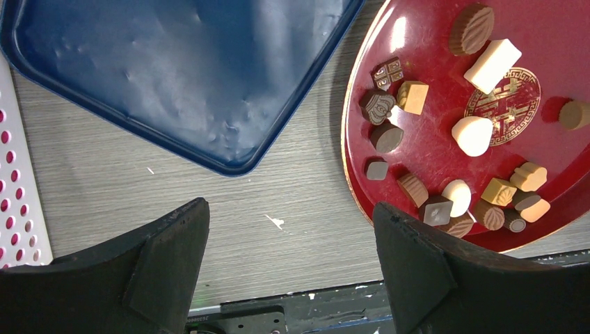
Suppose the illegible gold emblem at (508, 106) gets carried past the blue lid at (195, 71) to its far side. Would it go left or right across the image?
left
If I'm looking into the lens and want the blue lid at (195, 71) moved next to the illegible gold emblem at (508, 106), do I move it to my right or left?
left
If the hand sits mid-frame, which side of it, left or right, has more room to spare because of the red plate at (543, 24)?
left
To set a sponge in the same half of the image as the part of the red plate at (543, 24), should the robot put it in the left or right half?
right
